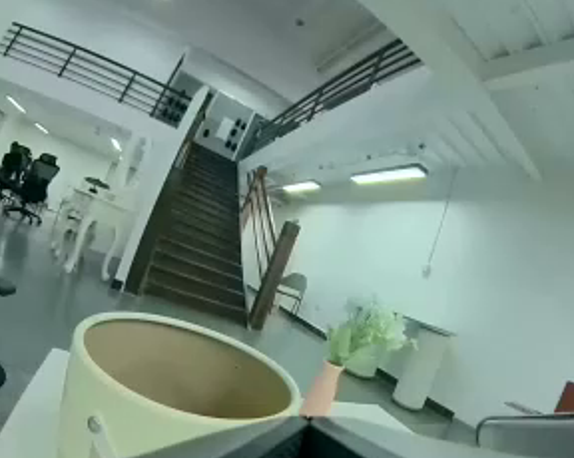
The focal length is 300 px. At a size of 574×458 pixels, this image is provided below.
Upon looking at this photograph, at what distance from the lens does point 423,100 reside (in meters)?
2.205

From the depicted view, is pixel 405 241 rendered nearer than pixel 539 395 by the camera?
No

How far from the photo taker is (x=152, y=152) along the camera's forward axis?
3187mm

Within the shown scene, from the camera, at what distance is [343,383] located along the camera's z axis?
7.748 ft

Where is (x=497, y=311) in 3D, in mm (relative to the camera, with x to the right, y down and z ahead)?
(1765, 657, 2124)

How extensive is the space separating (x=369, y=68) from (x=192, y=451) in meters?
3.970

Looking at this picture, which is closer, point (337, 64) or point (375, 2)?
point (375, 2)

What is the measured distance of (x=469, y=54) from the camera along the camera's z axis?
163.6 cm

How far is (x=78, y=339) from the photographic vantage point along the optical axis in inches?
6.50

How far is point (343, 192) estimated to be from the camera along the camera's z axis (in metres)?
4.440

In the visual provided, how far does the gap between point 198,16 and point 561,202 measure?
6.213m

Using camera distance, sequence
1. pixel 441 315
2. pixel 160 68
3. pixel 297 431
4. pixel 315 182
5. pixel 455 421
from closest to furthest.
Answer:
pixel 297 431 < pixel 455 421 < pixel 441 315 < pixel 315 182 < pixel 160 68

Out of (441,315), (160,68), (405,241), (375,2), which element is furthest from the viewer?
(160,68)

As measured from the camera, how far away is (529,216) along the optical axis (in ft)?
7.182

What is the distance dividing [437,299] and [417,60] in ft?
7.634

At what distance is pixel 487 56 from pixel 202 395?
7.904 feet

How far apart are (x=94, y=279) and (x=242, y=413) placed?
2.873m

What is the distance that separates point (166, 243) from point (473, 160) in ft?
11.370

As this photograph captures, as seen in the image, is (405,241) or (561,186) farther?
(405,241)

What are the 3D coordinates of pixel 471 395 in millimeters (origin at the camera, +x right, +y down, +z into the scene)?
(1527, 1345, 1988)

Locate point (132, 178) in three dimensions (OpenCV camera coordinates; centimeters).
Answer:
(-175.7, -60.8, 326.1)

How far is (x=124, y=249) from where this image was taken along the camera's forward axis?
8.725ft

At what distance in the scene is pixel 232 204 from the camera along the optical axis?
4757mm
